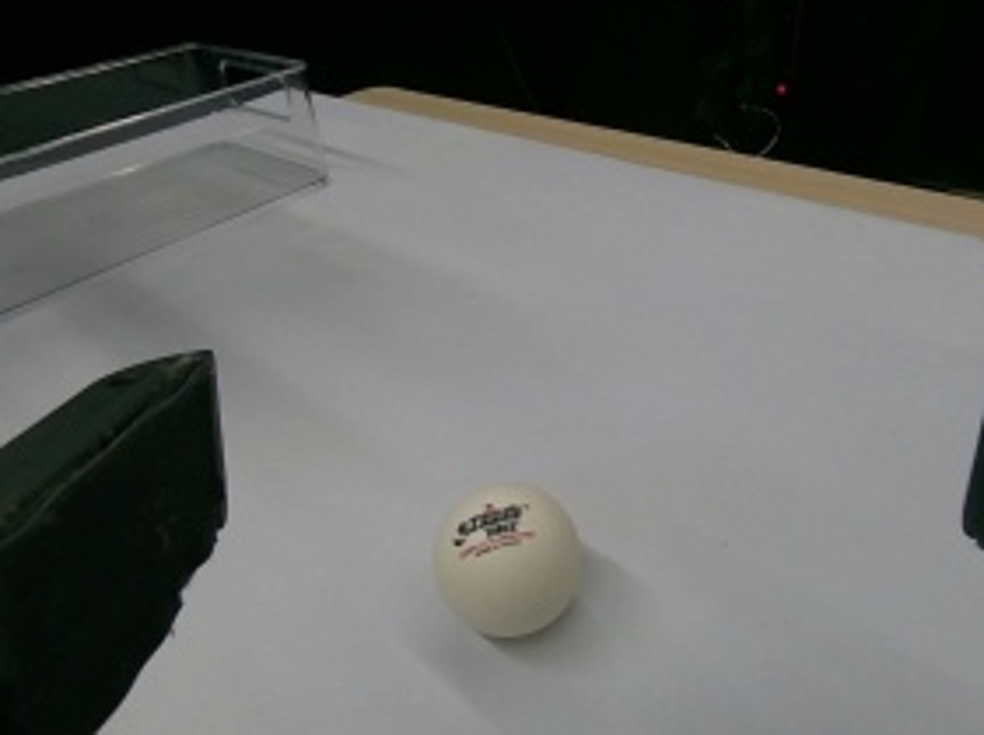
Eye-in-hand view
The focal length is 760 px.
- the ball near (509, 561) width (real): 37 millimetres
